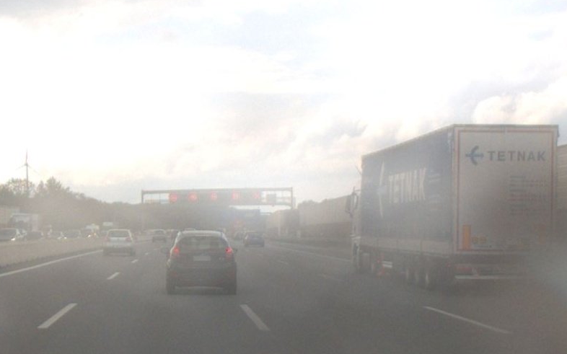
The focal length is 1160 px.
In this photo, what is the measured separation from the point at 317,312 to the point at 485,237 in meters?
7.11

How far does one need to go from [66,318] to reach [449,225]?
1180 centimetres

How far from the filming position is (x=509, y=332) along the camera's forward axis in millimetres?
18048

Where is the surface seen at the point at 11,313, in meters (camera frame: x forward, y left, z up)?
(20.65, 4.89, -2.36)

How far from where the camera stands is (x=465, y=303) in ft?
81.3

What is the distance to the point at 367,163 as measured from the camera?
40687 mm

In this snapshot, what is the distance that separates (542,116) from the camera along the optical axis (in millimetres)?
27765

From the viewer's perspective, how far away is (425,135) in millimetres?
31825

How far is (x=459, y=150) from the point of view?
28117mm

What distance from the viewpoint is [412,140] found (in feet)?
110

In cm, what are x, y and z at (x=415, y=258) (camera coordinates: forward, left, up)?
(3322, -371, -221)

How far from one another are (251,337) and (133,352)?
2.59 meters

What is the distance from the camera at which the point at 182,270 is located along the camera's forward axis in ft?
84.7

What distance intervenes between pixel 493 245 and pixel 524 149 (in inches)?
88.7

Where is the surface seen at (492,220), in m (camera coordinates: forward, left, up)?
(27.63, -4.86, -0.98)

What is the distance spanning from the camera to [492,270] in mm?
27677

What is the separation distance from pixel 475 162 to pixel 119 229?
39.7 meters

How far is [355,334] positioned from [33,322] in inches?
210
